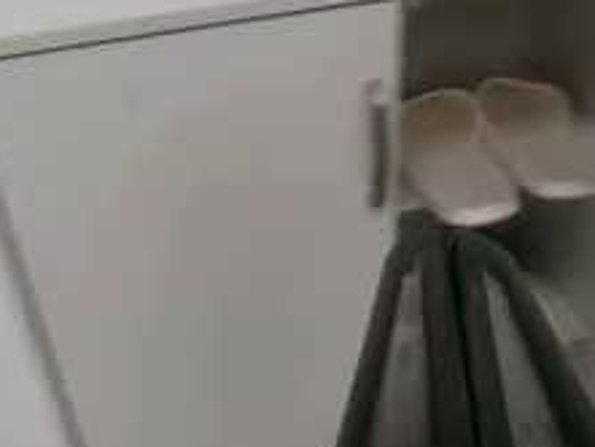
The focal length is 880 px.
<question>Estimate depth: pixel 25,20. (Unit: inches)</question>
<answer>Roughly 19.1 in from the viewpoint.</answer>
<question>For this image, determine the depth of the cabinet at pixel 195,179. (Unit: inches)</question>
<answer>That's 22.1 in.</answer>
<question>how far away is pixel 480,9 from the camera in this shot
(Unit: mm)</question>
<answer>It's about 900 mm away.</answer>
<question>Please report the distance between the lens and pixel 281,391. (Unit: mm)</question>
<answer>I'd estimate 698 mm.</answer>
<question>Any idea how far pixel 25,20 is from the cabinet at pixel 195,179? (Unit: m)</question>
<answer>0.135 m</answer>
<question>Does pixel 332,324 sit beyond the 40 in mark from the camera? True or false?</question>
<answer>false</answer>
